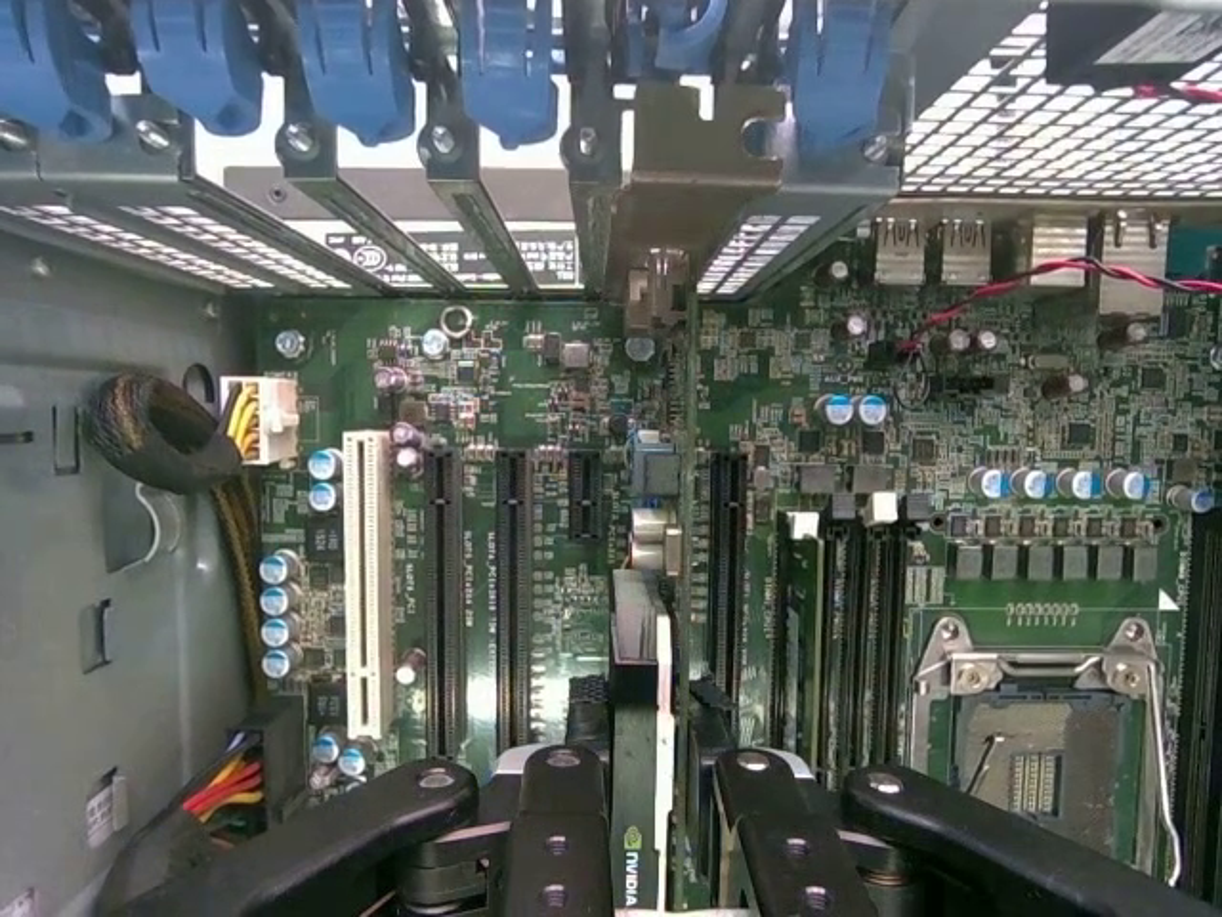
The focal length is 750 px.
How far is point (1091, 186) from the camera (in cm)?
16.8
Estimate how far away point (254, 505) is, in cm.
21.6
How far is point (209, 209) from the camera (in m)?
0.123
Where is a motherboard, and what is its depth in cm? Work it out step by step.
Pixel: (919, 553)
Opposite edges: (263, 491), (1193, 578)
Apparent size = sqrt((1193 - 263)^2 + (578 - 491)^2) = 934 px
Physical size: about 27.5 cm
Distance from the camera = focal length * physical size / apparent size = 750 * 27.5 / 934 = 22.1 cm
